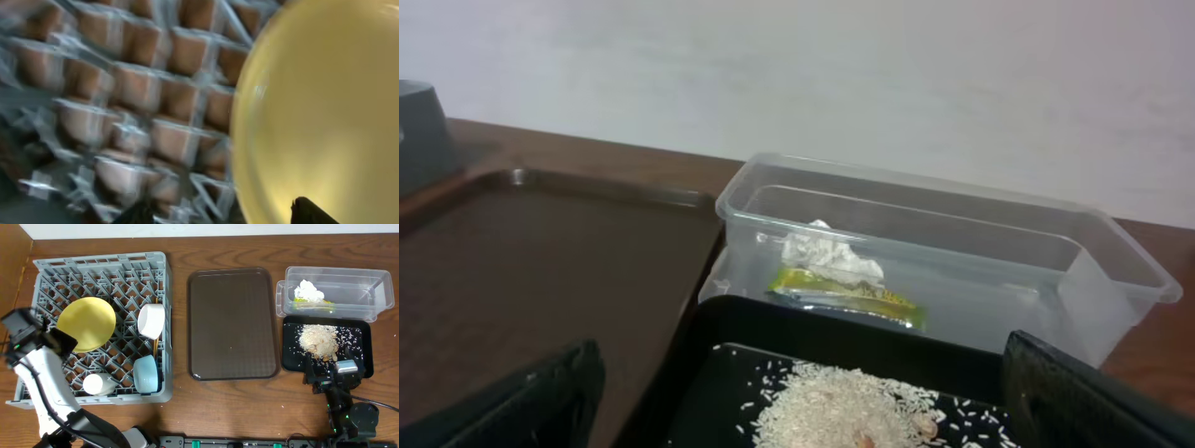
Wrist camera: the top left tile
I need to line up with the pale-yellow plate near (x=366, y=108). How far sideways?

Right 12.1 cm.

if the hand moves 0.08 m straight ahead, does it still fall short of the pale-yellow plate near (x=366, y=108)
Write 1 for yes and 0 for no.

1

